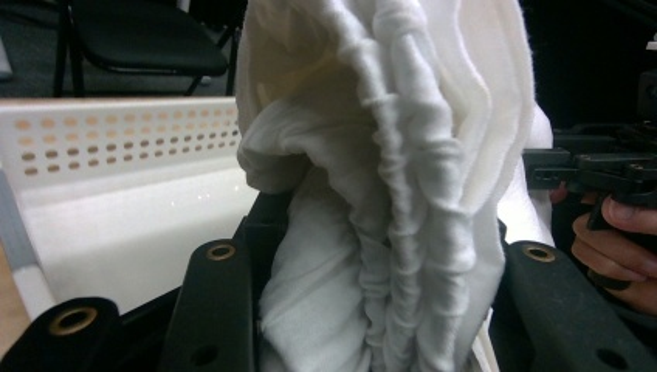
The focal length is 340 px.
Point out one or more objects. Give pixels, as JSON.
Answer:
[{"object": "towel", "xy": [388, 192]}]

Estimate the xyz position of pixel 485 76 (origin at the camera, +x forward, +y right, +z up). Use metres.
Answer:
(0.063, 0.030, 0.021)

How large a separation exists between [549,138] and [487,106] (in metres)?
0.17

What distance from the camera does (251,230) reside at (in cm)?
8.0

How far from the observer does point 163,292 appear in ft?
0.90

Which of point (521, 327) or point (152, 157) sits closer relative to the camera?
point (521, 327)

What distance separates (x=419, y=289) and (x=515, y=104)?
1.57 inches

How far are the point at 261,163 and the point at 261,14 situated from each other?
0.03 m

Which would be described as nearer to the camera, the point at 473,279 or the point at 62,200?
the point at 473,279

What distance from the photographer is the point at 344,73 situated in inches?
2.78

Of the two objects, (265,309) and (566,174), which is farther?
(566,174)

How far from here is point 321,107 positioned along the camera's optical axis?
73 mm

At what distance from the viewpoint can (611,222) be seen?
0.625ft

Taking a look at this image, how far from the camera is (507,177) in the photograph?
66 millimetres

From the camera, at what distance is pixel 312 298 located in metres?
0.07

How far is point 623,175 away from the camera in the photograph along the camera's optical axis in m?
0.18

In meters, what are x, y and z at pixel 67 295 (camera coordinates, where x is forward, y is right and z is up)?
(0.244, -0.191, -0.081)

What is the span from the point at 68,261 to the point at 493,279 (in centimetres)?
30.9
